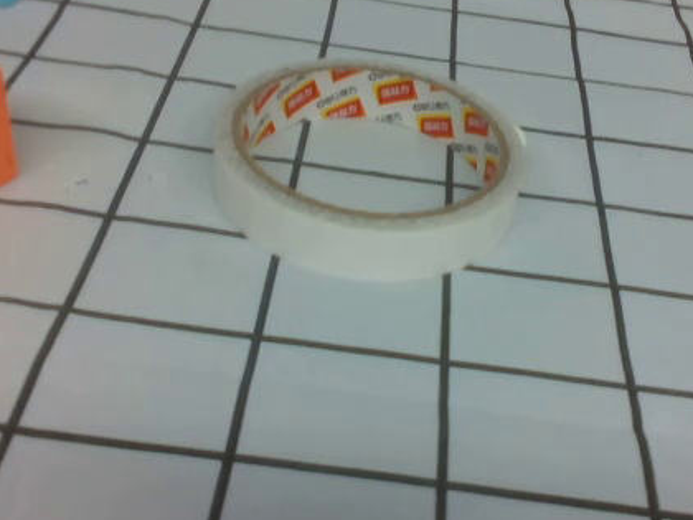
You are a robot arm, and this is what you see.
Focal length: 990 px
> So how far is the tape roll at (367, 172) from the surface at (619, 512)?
0.147 m
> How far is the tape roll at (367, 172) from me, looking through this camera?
0.341 m
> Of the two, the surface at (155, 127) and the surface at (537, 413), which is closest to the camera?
The surface at (537, 413)
